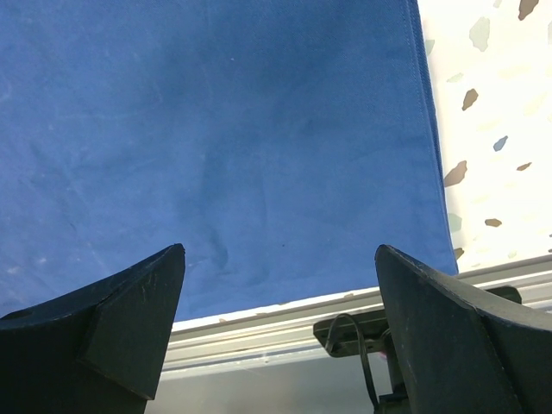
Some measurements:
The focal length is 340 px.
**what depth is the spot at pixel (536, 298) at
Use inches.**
Estimated at 12.6 in.

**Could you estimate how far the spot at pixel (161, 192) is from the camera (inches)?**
Looks like 9.5 in.

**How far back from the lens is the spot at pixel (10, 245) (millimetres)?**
That's 295 mm.

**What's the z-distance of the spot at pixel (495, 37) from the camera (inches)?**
Approximately 6.8 in.

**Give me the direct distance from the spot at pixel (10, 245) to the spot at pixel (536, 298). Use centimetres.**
Around 48.5 cm, point to point.

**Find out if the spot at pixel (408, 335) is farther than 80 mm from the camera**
yes

